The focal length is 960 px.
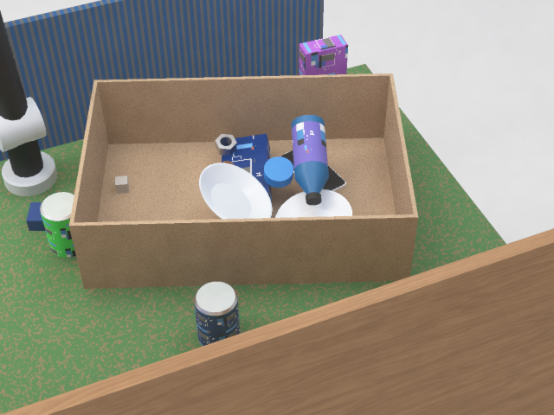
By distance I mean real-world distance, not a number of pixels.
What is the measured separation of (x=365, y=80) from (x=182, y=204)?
17.50 inches

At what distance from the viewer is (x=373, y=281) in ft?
5.812

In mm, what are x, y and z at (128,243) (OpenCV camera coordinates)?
(-260, 63, 1680)

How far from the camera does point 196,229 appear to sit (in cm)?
165.8

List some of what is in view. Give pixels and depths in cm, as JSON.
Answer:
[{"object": "cube", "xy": [121, 184], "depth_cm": 191.7}, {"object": "cylinder", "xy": [278, 172], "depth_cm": 186.0}]

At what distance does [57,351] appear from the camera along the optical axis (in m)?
1.668

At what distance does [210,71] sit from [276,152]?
47.8 cm

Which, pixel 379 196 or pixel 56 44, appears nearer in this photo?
pixel 379 196

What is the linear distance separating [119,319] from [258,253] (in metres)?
0.276

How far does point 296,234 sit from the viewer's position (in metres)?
1.674

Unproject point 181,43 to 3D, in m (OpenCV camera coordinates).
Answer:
(-0.230, -0.395, 2.308)

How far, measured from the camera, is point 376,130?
79.89 inches

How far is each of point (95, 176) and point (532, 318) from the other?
0.933 meters

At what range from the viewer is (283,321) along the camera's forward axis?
1097 mm

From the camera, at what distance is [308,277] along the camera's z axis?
5.773ft

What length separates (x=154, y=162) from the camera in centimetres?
199.5

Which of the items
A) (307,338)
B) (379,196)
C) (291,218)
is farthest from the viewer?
(379,196)

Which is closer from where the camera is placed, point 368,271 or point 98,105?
point 368,271
